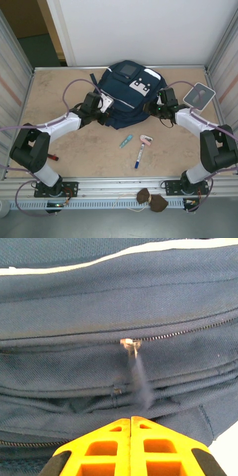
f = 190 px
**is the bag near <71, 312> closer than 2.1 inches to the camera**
No

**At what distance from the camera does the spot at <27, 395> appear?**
4.1 inches

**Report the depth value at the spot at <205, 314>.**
3.8 inches

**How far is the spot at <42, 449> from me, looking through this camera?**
4.3 inches

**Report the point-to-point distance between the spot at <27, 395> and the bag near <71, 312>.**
2.0 inches

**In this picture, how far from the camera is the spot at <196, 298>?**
3.9 inches

